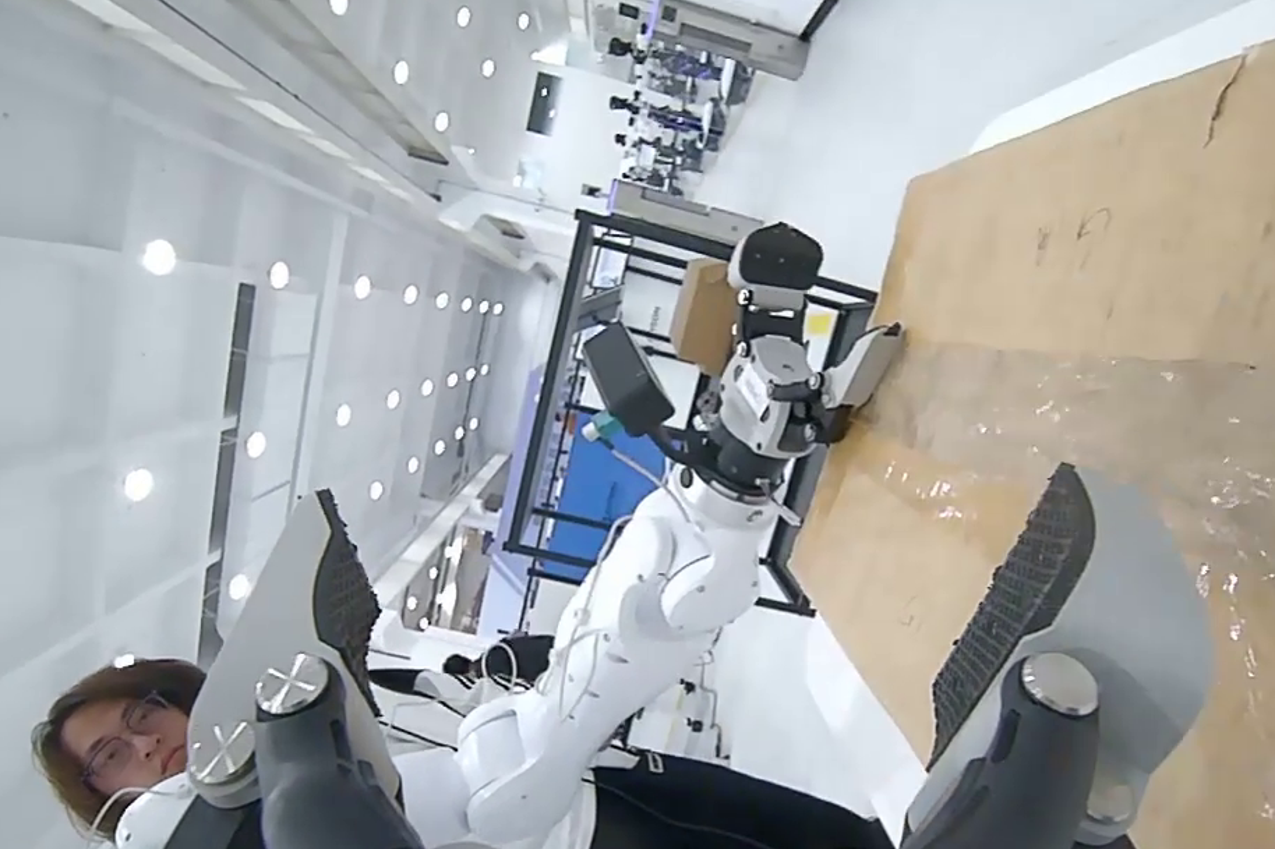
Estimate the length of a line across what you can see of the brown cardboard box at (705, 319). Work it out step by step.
Physical span ≈ 23.4 cm
Endpoints: (695, 365), (718, 261)
Span in the image = √((718 − 695)² + (365 − 261)²) = 107 px
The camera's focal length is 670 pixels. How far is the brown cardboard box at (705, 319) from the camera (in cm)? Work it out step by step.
Distance = focal length × physical span / span in the image = 670 × 23.4 / 107 = 146.5 cm
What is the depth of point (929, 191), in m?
0.343
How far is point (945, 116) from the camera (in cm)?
222.9
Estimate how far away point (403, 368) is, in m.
6.760
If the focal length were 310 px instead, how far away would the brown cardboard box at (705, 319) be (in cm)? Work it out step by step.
Distance = focal length × physical span / span in the image = 310 × 23.4 / 107 = 67.8 cm
